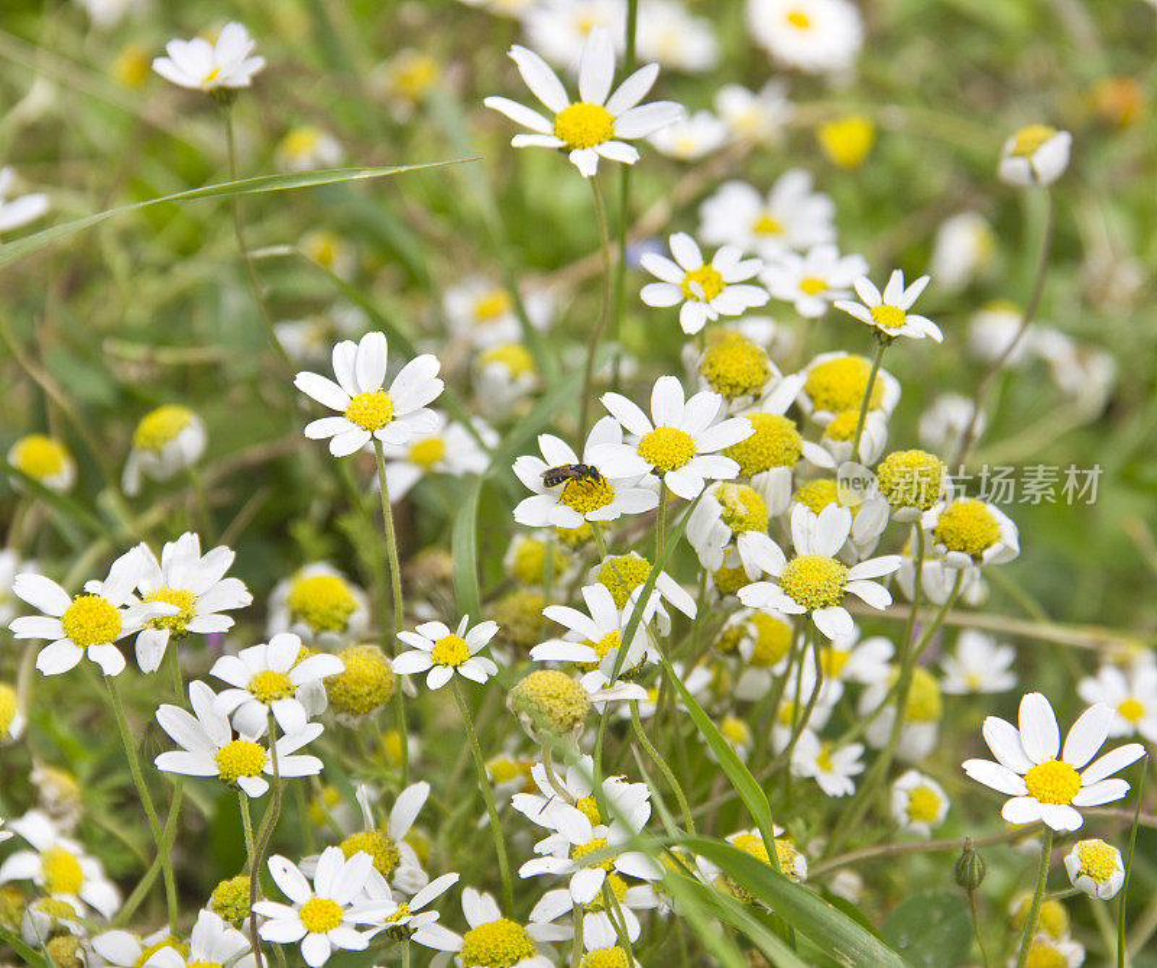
What's the z-distance of the daisy flower at (592,109) from the camera?
A: 25cm B: 37cm C: 81cm D: 55cm
Answer: A: 25cm
What's the z-distance of the yellow disc floret at (842,384) from the camera?
A: 15cm B: 26cm
Answer: B: 26cm
What is the distance between the camera and the spot at pixel (893,482)?
A: 51cm B: 23cm
Answer: B: 23cm
How far does the yellow flower center at (550,702) lie from the point of view of this shot?
A: 38cm B: 22cm
Answer: B: 22cm
Distance between the daisy flower at (592,109) and the green leaf at (930,929) please
A: 22cm B: 12cm
Answer: B: 12cm
Please identify which of the spot at pixel (557,711) and the green leaf at (930,929) is nearest the camera.
A: the spot at pixel (557,711) B: the green leaf at (930,929)
Answer: A: the spot at pixel (557,711)
What is the distance between the camera and the flower stem at (396,602)?
A: 23cm B: 40cm
Answer: A: 23cm
